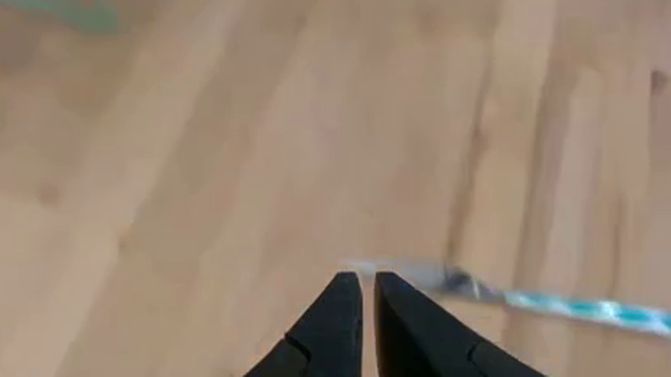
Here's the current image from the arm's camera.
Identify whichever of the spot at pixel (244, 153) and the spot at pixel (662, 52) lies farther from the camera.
The spot at pixel (662, 52).
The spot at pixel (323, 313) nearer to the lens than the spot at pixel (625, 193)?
Yep.
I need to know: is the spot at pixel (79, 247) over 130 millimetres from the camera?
Yep.
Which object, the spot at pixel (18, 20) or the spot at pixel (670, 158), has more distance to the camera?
The spot at pixel (670, 158).
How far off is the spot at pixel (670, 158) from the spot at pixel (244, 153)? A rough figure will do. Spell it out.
Three hundred twenty-two millimetres.
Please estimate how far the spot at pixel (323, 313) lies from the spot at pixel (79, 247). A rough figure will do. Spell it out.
Two hundred forty-one millimetres.
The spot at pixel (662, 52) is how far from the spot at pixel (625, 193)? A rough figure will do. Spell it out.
One hundred fifty-four millimetres.
